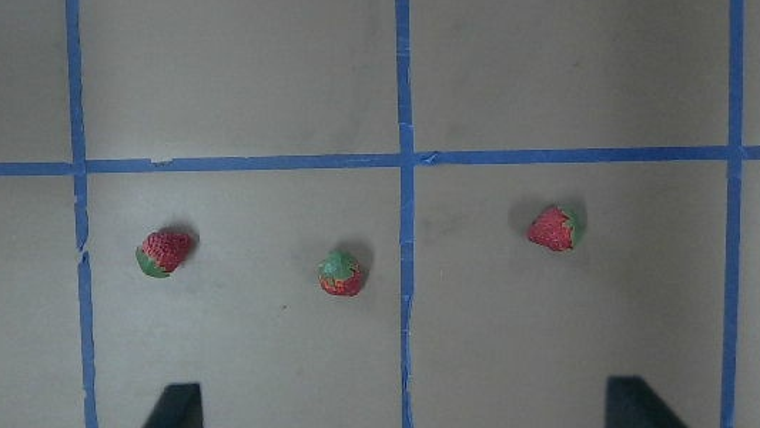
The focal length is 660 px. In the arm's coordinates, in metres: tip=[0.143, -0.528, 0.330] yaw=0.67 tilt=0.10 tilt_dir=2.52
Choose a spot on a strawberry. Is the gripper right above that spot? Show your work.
Strawberry: pixel (555, 230)
Where the gripper would land: (384, 232)
Offset right in the image ≈ 0.117 m
Offset up in the image ≈ 0.003 m
Image right, in the arm's axes = (cos(yaw), sin(yaw)) = (cos(0.67), sin(0.67)) = (0.784, 0.621)
Image up, in the arm's axes = (-sin(yaw), cos(yaw)) = (-0.621, 0.784)
Move = offset right × image right + offset up × image up = 0.117 × (0.784, 0.621) + 0.003 × (-0.621, 0.784) = (0.090, 0.075) m
New position = tip + move = (0.143, -0.528) + (0.090, 0.075) = (0.233, -0.453) m
Length of the move = √(0.090² + 0.075²) = 0.117 m
Lined up (within 0.02 m)? 0.117 ≥ 0.02, so no
